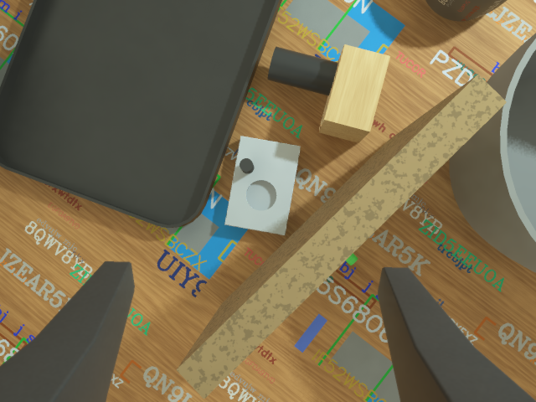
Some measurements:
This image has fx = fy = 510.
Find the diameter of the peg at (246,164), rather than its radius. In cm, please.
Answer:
1.2
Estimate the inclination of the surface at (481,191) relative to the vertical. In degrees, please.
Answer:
4
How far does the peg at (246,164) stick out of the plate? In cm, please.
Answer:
2.2
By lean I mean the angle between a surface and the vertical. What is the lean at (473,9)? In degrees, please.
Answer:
3
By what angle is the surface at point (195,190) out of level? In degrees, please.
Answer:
0
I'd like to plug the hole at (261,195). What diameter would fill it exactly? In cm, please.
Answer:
2.8
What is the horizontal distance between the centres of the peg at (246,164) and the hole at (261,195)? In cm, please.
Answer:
2.8
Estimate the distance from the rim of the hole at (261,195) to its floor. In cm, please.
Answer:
0.6
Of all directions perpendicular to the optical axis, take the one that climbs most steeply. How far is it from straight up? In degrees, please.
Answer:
87
